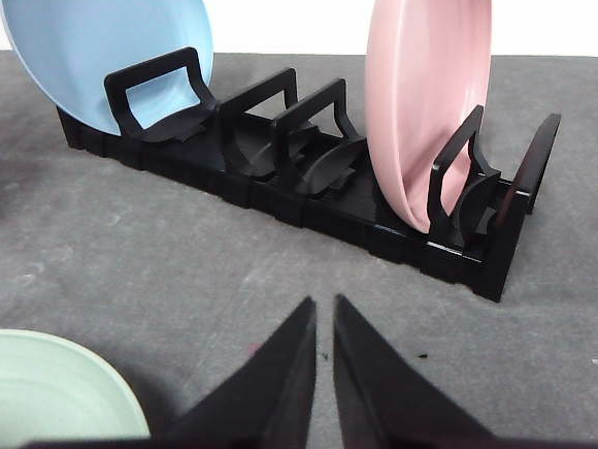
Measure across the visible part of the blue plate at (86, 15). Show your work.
Real span ≈ 18.8 cm
Edge pixels: (12, 44), (211, 44)
Apparent span = 211 - 12 = 199 px
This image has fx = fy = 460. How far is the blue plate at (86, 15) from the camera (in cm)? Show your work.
Distance from the camera = focal length × real span / apparent span = 460 × 18.8 / 199 = 43.5 cm
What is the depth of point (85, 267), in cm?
30.4
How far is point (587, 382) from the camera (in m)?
0.24
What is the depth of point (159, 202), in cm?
36.6
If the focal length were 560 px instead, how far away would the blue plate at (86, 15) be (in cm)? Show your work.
Distance from the camera = focal length × real span / apparent span = 560 × 18.8 / 199 = 52.9 cm
